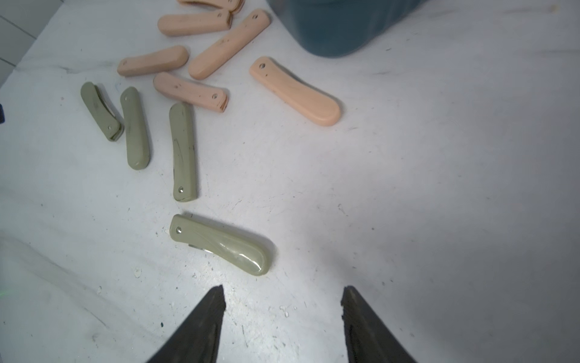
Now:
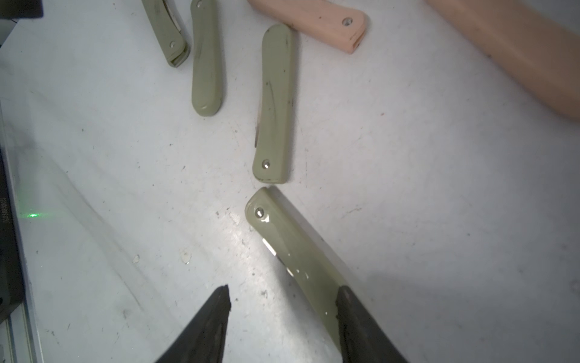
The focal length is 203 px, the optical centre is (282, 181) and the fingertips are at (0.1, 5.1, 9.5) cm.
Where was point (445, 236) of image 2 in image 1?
[283, 201]
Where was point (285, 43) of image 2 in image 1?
[182, 114]
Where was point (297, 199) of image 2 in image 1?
[205, 206]
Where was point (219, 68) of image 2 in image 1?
[145, 136]
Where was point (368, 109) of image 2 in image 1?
[236, 142]
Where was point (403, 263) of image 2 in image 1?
[267, 224]
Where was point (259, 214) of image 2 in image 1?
[178, 231]
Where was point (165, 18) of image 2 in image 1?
[102, 110]
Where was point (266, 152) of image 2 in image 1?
[180, 181]
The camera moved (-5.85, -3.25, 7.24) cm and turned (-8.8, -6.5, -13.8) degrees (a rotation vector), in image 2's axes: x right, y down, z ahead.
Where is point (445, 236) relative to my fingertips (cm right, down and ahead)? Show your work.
In image 1: (283, 201)
Lens distortion: small
With the camera's turn undone = (283, 201) rotated by (8.8, 6.5, 13.8) degrees = (305, 172)
Shift in x = 305 - 445 = -140 px
Pixels from centre = 305 - 282 = 23 px
Depth = (focal length * move right - pixels from centre * move ahead) / shift = (203 * (-5.85) - 23 * 7.24) / (-140) = (-1187.55 - 166.52) / (-140) = -1354.07 / (-140) = 9.7 cm
Right of the camera = (x - centre x) * depth / focal length = (445 - 282) * 9.7 / 203 = 7.8 cm
Down from the camera = (y - centre y) * depth / focal length = (236 - 181) * 9.7 / 203 = 2.6 cm
From the fingertips = (right, down, depth) - fingertips = (7.8, 2.6, 9.7) - (0.1, 5.1, 9.5) = (7.7, -2.5, 0.2) cm
Between the fingers? no
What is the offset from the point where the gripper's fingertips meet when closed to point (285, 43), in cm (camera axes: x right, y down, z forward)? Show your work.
In image 1: (182, 114)
Lens distortion: small
With the camera's turn undone = (182, 114) rotated by (8.8, 6.5, 13.8) degrees = (226, 61)
Shift in x = 226 - 285 = -59 px
Pixels from centre = 226 - 282 = -56 px
Depth = (focal length * move right - pixels from centre * move ahead) / shift = (203 * (-5.85) - (-56) * 7.24) / (-59) = (-1187.55 - (-405.44)) / (-59) = -782.11 / (-59) = 13.3 cm
Right of the camera ≈ 0.2 cm
Down from the camera ≈ -8.4 cm
From the fingertips = (right, down, depth) - fingertips = (0.2, -8.4, 13.3) - (0.1, 5.1, 9.5) = (0.1, -13.5, 3.8) cm
Between the fingers? no
